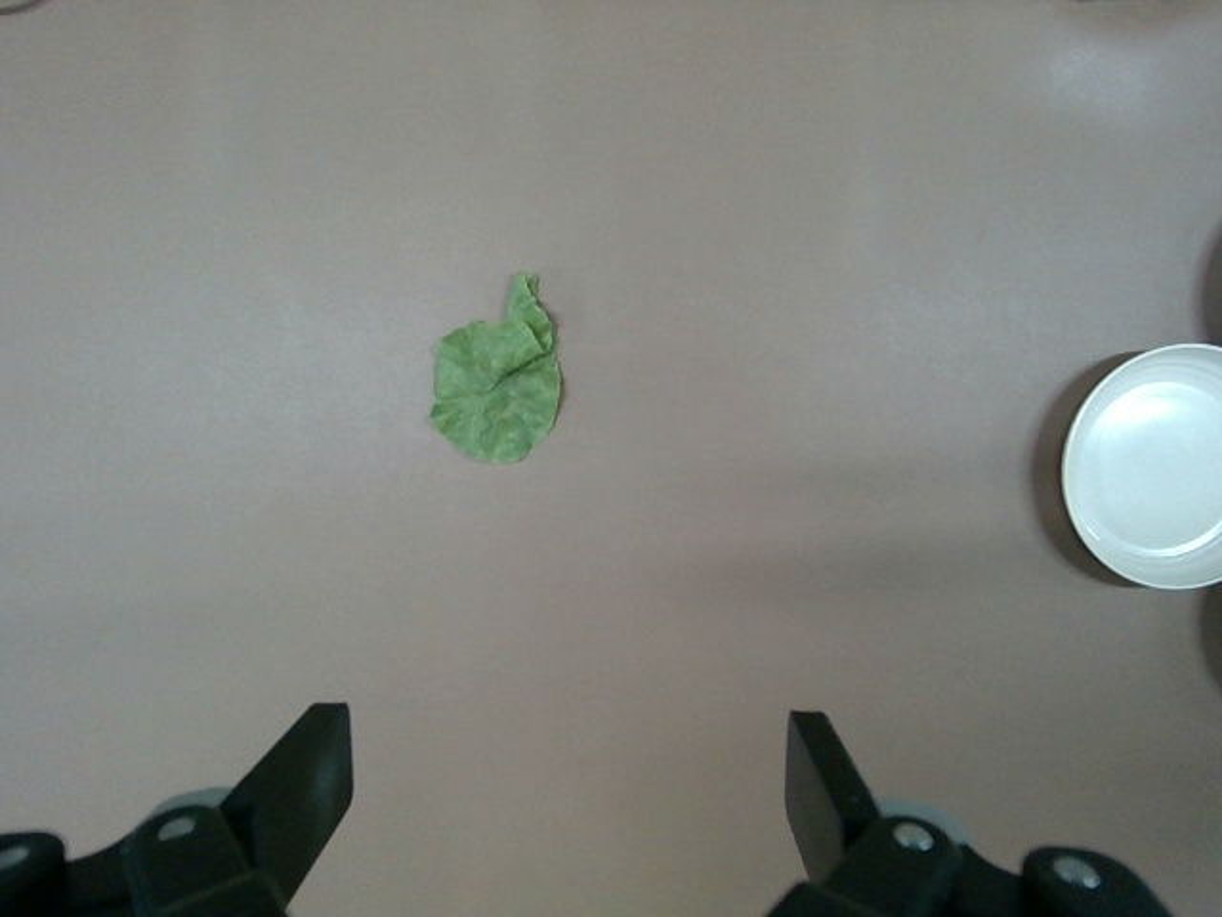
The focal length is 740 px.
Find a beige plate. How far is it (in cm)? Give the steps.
Location: (1152, 465)
Edges: (1140, 354), (1140, 585)
Size in pixels = 585 − 354 = 231 px
True size ≈ 18.7 cm
Distance from the camera = focal length × true size / size in pixels = 740 × 18.7 / 231 = 59.9 cm
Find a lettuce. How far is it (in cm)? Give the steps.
Location: (499, 383)
Edges: (434, 368), (560, 368)
Size in pixels = 560 − 434 = 126 px
True size ≈ 10.0 cm
Distance from the camera = focal length × true size / size in pixels = 740 × 10.0 / 126 = 58.7 cm
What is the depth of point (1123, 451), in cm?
60.1
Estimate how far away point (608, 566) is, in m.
0.611
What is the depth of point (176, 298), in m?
0.587
